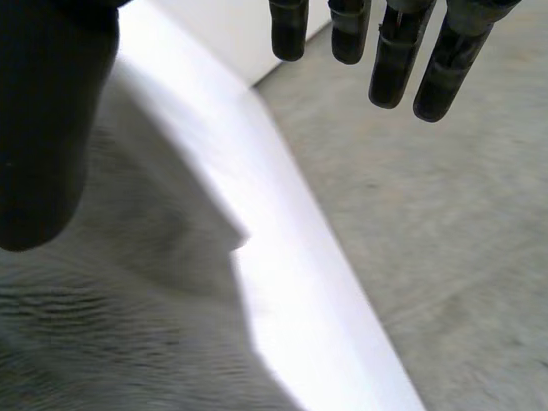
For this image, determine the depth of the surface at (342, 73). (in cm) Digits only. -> 77.7
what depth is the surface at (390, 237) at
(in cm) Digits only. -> 64.7
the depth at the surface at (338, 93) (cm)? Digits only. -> 77.0
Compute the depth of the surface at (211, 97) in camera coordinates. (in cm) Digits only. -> 57.3
